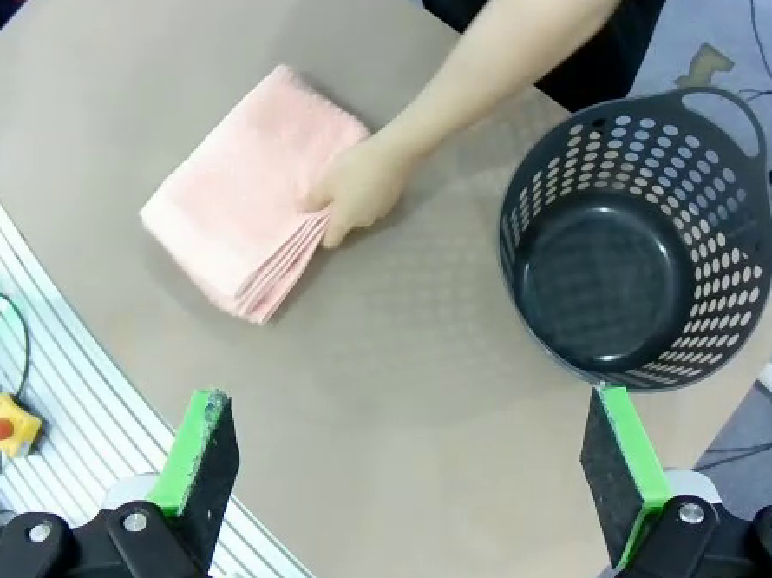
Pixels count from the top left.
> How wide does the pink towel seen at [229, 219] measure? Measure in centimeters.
25.6 cm
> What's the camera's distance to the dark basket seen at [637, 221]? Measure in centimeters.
67.2 cm
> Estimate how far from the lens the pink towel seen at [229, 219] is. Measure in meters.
0.688 m
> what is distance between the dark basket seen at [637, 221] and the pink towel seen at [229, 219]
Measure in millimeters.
459 mm
